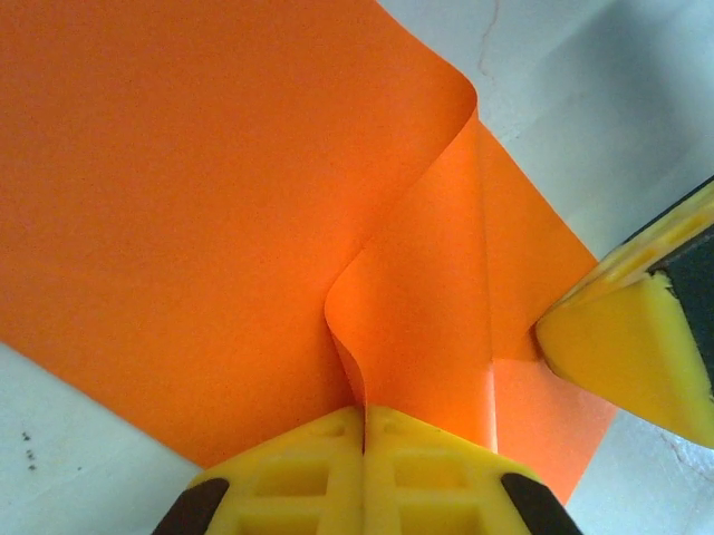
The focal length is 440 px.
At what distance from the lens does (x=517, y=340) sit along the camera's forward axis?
112 mm

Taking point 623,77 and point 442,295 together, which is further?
point 623,77

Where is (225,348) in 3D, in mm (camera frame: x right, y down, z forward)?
(-26, 16, 86)

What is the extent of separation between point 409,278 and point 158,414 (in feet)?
0.190

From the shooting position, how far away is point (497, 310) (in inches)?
4.32

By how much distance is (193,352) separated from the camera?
0.084m

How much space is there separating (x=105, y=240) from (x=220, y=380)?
0.034m

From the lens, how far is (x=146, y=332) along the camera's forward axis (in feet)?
0.265

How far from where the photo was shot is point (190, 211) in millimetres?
84

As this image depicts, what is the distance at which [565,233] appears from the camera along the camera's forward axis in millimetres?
119

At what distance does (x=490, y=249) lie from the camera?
0.359 ft

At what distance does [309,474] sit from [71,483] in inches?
1.68

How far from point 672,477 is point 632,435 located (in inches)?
0.95

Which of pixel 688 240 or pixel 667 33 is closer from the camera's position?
pixel 688 240

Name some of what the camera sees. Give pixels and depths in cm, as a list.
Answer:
- paper (201, 201): 8.4 cm

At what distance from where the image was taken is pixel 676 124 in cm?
13.7

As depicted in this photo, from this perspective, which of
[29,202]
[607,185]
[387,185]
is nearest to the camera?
[29,202]

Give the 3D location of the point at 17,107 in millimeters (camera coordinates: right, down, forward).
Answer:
(-57, -27, 73)
